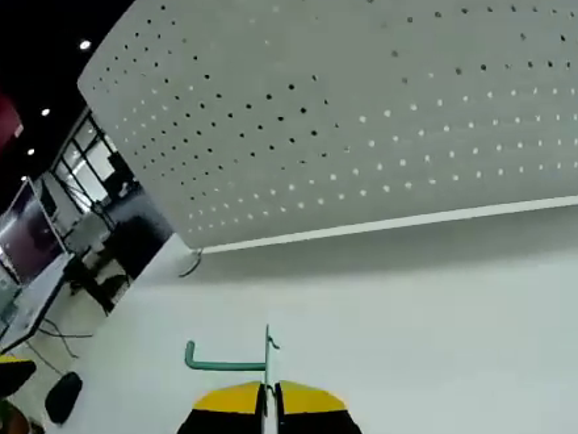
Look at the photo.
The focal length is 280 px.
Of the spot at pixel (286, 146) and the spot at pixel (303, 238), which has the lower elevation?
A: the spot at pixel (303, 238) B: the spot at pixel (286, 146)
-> A
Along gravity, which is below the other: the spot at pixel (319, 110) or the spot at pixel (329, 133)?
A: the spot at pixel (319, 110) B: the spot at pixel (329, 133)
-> B
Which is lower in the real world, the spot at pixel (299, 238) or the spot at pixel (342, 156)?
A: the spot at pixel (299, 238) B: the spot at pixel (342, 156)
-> A
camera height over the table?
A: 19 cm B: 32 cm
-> A
